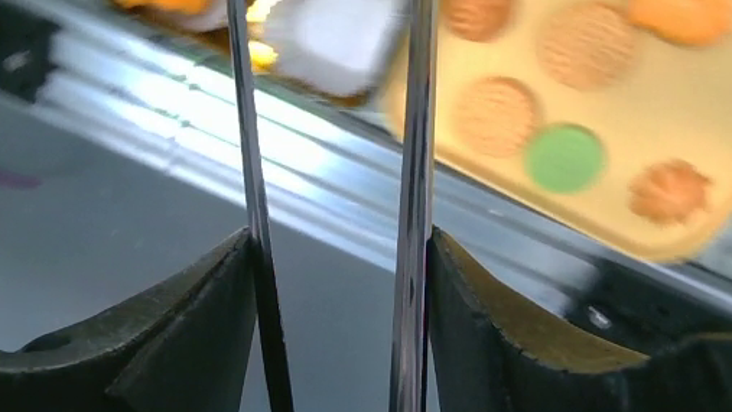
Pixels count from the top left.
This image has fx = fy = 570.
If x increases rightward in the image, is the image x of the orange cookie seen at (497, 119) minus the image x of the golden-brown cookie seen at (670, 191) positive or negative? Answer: Negative
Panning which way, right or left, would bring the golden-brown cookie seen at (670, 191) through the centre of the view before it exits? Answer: Right
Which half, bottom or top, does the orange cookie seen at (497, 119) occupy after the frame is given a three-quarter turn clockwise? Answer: Top
